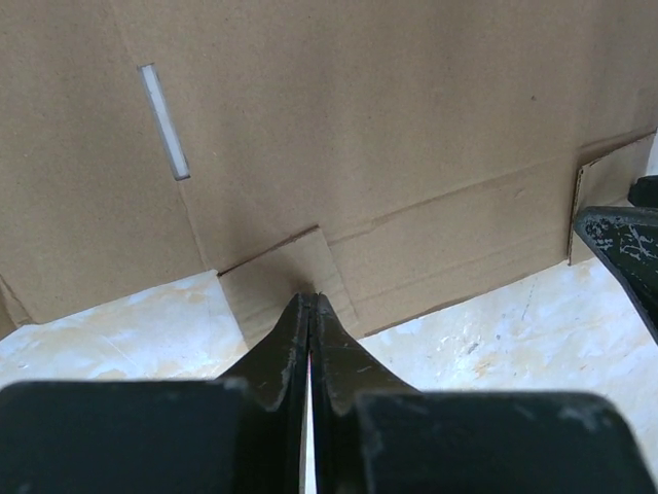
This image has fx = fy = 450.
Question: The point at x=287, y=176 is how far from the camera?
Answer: 13.1 cm

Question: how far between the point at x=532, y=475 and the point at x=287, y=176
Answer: 11.0 cm

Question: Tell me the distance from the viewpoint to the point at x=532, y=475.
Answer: 3.0 cm

